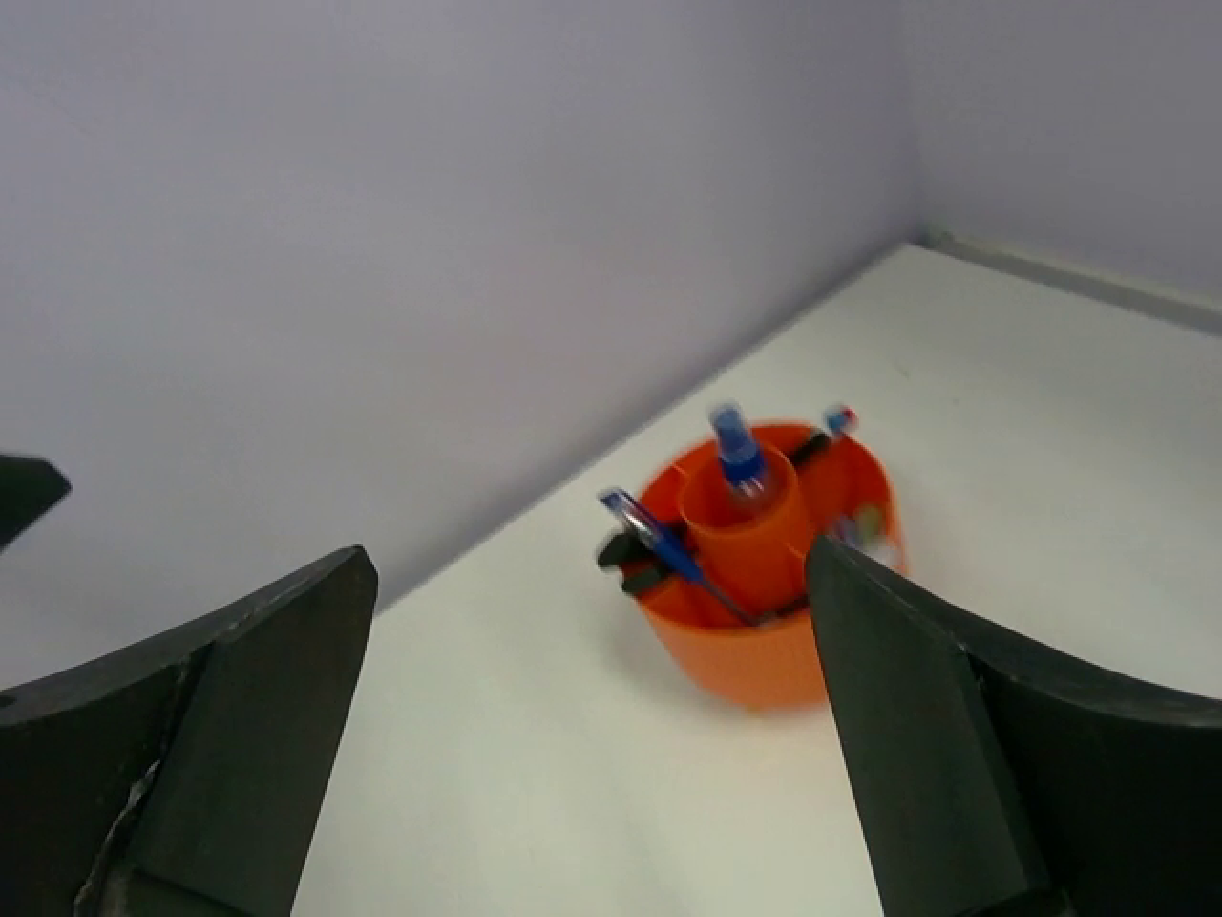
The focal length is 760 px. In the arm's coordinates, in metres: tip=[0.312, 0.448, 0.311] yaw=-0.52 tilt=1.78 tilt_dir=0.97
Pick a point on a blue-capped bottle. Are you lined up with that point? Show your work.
Blue-capped bottle: pixel (745, 469)
Where the gripper would land, going straight down: below the image
Offset right in the image ≈ 0.020 m
Offset up in the image ≈ 0.188 m
Image right, in the arm's axes = (cos(yaw), sin(yaw)) = (cos(-0.52), sin(-0.52)) = (0.868, -0.497)
Image up, in the arm's axes = (-sin(yaw), cos(yaw)) = (0.497, 0.868)
Move = offset right × image right + offset up × image up = 0.020 × (0.868, -0.497) + 0.188 × (0.497, 0.868) = (0.111, 0.153) m
Target = tip + move = (0.312, 0.448) + (0.111, 0.153) = (0.423, 0.601) m
Distance to move = √(0.111² + 0.153²) = 0.189 m
Lined up (within 0.02 m)? 0.189 ≥ 0.02, so no
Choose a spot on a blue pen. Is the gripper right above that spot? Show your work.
Blue pen: pixel (638, 520)
Where the gripper would land, going straight down: below the image
Offset right in the image ≈ -0.041 m
Offset up in the image ≈ 0.188 m
Image right, in the arm's axes = (cos(yaw), sin(yaw)) = (cos(-0.52), sin(-0.52)) = (0.868, -0.497)
Image up, in the arm's axes = (-sin(yaw), cos(yaw)) = (0.497, 0.868)
Move = offset right × image right + offset up × image up = -0.041 × (0.868, -0.497) + 0.188 × (0.497, 0.868) = (0.058, 0.184) m
Target = tip + move = (0.312, 0.448) + (0.058, 0.184) = (0.370, 0.632) m
Distance to move = √(0.058² + 0.184²) = 0.193 m
Lined up (within 0.02 m)? 0.193 ≥ 0.02, so no
